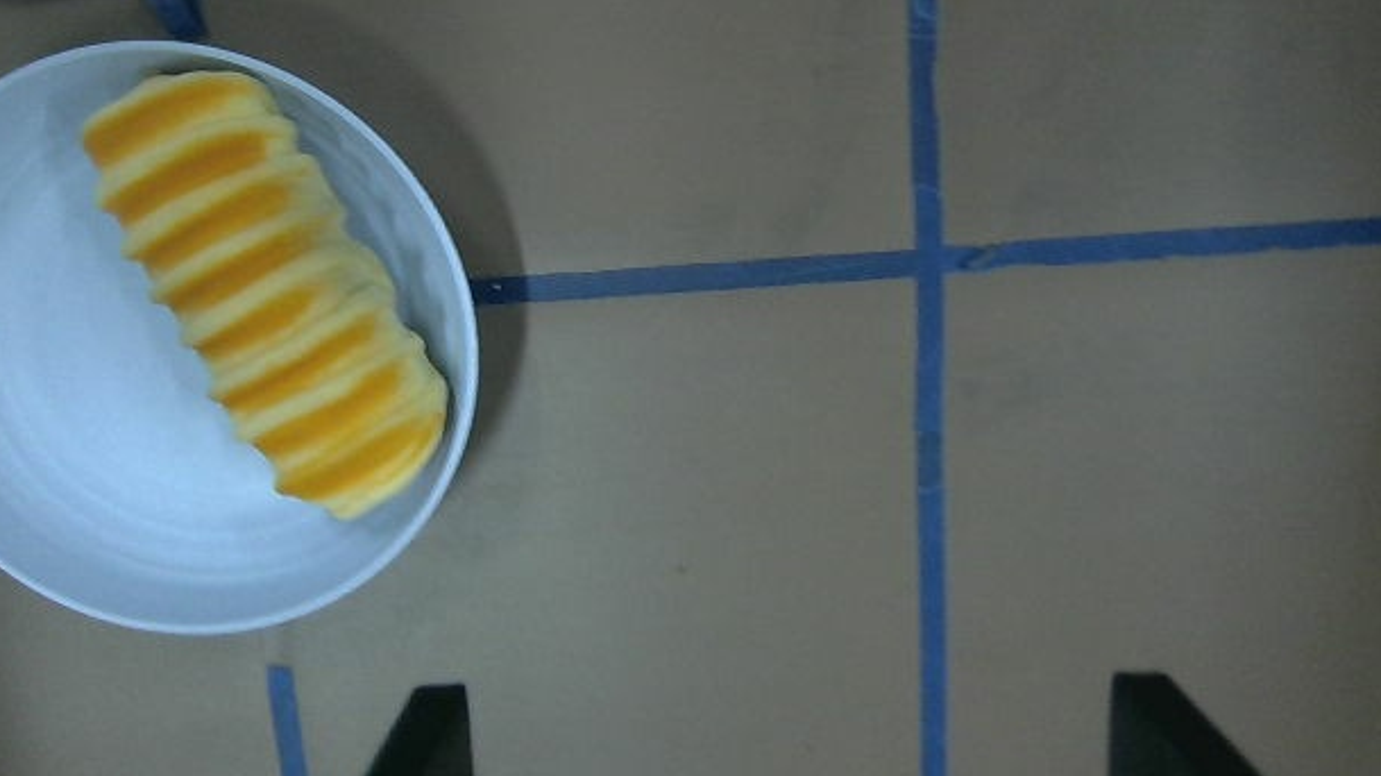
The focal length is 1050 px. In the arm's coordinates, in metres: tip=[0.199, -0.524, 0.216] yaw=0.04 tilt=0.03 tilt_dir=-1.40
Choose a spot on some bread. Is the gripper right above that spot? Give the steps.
Bread: pixel (230, 214)
Spot straight below the gripper: (738, 408)
Error right in the picture ≈ -0.155 m
Error up in the picture ≈ 0.073 m
Picture right, in the arm's axes = (cos(yaw), sin(yaw)) = (cos(0.04), sin(0.04)) = (0.999, 0.040)
Picture up, in the arm's axes = (-sin(yaw), cos(yaw)) = (-0.040, 0.999)
Move = error right · picture right + error up · picture up = -0.155 · (0.999, 0.040) + 0.073 · (-0.040, 0.999) = (-0.158, 0.067) m
New position = tip + move = (0.199, -0.524) + (-0.158, 0.067) = (0.041, -0.457) m
Distance to move = √((-0.158)² + 0.067²) = 0.172 m
Lined up (within 0.02 m)? 0.172 ≥ 0.02, so no
